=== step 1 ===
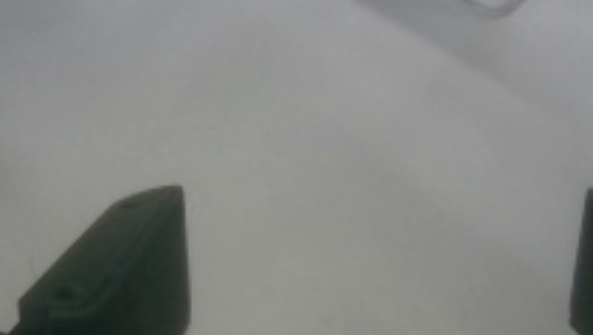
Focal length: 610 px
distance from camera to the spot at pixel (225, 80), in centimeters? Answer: Estimated at 24.0 cm.
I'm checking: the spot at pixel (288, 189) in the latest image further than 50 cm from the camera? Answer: No
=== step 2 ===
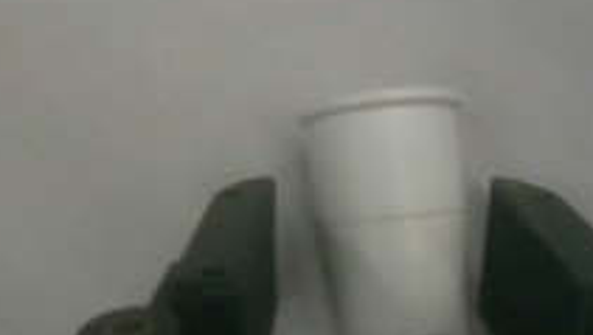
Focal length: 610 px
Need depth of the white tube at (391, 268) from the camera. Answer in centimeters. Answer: Approximately 8.9 cm.
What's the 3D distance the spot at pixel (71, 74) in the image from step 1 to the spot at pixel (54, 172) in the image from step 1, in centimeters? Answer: The distance is about 4.6 cm.
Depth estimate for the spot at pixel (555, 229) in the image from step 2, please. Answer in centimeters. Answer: That's 7.6 cm.
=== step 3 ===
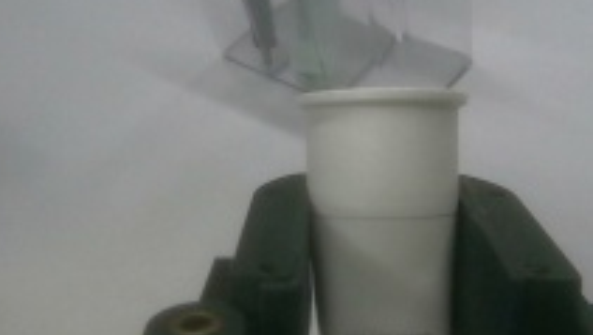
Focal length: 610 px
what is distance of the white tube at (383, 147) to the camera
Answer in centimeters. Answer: It's about 7.6 cm away.
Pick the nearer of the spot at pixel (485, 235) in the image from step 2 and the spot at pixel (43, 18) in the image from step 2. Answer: Closer: the spot at pixel (485, 235) in the image from step 2
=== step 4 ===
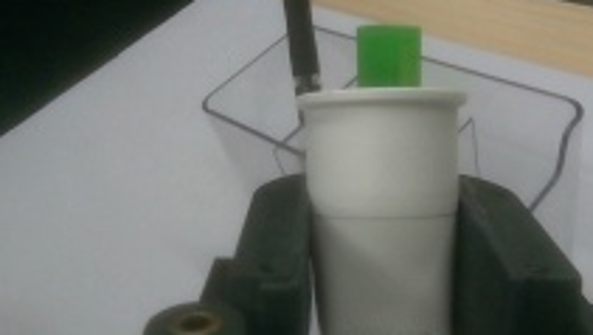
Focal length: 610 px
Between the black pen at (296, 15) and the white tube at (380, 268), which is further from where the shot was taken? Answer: Farther: the black pen
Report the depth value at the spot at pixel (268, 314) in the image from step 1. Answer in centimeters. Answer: It's about 19.3 cm away.
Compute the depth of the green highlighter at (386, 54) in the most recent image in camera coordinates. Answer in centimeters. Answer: Close to 22.1 cm.
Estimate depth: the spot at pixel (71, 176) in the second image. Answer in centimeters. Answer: Around 12.1 cm.
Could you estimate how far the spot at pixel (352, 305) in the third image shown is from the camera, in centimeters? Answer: Approximately 7.7 cm.
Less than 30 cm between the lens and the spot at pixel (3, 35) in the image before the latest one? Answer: No
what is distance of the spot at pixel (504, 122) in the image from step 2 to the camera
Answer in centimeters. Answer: 11.3 cm or so.
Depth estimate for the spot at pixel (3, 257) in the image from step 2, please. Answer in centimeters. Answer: Depth: 12.1 cm.
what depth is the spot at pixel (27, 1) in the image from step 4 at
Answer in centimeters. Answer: It's roughly 75.5 cm from the lens.
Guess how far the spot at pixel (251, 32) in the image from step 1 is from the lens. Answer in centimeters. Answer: The depth is 24.9 cm.
